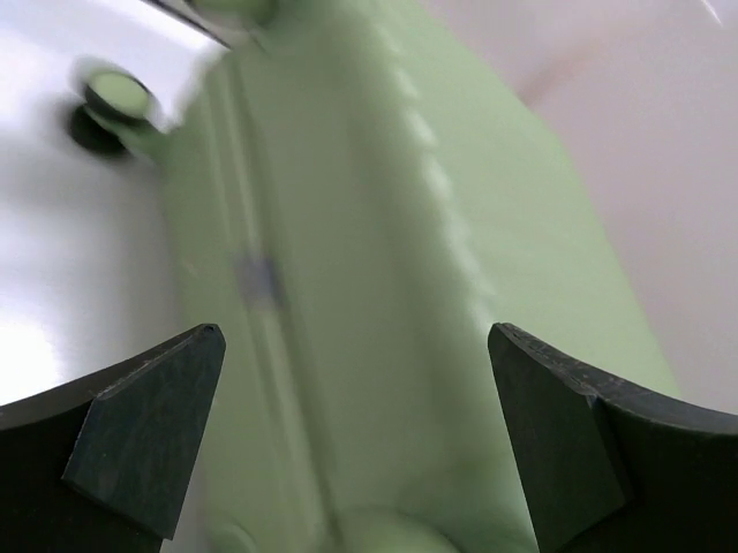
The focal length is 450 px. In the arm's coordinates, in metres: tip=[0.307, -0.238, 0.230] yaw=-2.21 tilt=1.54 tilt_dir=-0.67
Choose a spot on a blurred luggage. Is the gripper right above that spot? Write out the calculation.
Blurred luggage: pixel (347, 230)
Where the gripper would land: (104, 461)
Error right in the image ≈ 0.024 m
Error up in the image ≈ 0.083 m
Image right, in the arm's axes = (cos(yaw), sin(yaw)) = (cos(-2.21), sin(-2.21)) = (-0.597, -0.803)
Image up, in the arm's axes = (-sin(yaw), cos(yaw)) = (0.803, -0.597)
Move = error right · image right + error up · image up = 0.024 · (-0.597, -0.803) + 0.083 · (0.803, -0.597) = (0.052, -0.069) m
New position = tip + move = (0.307, -0.238) + (0.052, -0.069) = (0.359, -0.307) m
Length of the move = √(0.052² + (-0.069)²) = 0.086 m
Lined up (within 0.02 m)? 0.086 ≥ 0.02, so no
